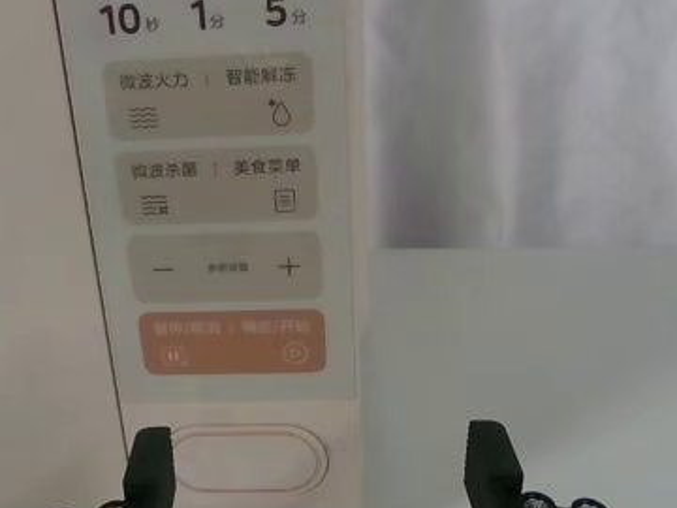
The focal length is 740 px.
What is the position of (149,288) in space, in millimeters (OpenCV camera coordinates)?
(-59, 11, 228)

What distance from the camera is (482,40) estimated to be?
530 mm

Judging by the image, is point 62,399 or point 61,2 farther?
point 62,399

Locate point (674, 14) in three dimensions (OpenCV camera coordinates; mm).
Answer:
(232, -166, 517)

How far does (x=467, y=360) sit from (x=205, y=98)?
0.228 metres

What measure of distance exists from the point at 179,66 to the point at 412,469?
0.194 m

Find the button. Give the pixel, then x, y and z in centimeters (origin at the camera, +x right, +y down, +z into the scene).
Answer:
(251, 460), at (-3.0, 7.0, 25.7)

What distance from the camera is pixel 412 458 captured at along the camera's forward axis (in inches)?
12.59

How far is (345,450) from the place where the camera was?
0.257 meters

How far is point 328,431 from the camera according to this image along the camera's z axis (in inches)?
9.95

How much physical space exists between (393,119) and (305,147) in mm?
358

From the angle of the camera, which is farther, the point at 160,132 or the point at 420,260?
the point at 420,260

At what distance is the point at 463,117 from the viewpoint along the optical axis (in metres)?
0.554

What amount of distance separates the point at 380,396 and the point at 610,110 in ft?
1.024

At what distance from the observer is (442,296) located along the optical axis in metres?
0.441

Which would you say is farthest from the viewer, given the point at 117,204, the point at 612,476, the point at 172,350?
the point at 612,476

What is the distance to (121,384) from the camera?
0.243m

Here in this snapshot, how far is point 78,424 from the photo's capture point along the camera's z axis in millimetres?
251
